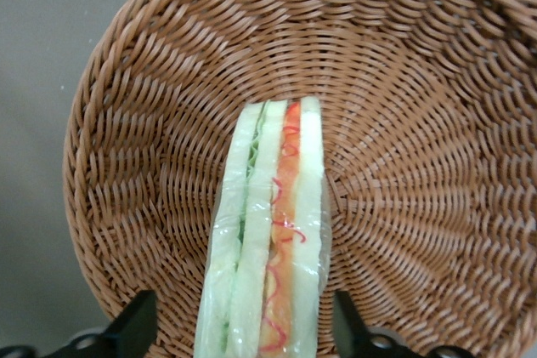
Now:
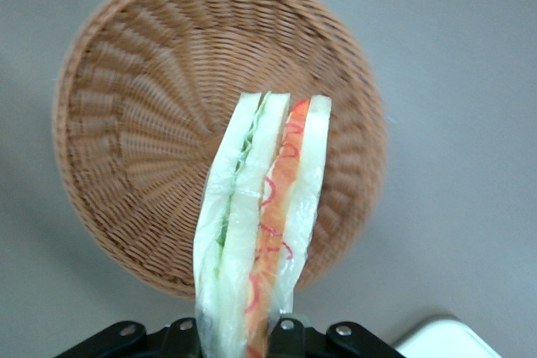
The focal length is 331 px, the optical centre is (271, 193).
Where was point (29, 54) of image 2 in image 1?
[23, 50]
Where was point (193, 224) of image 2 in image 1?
hidden
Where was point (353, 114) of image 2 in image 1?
out of view
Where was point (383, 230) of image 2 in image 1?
hidden
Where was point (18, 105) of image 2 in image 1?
[3, 123]
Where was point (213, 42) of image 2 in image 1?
[310, 42]
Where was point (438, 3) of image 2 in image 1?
out of view
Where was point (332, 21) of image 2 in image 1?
out of view
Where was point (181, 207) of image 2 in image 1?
hidden
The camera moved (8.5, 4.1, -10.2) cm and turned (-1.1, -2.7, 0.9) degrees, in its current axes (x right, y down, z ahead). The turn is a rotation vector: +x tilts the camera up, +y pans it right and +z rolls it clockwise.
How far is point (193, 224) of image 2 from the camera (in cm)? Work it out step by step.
In image 1: hidden, so can't triangulate
Depth ≈ 34.7 cm
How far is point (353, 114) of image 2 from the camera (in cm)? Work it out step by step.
In image 1: out of view, so can't triangulate
Depth ≈ 27.4 cm
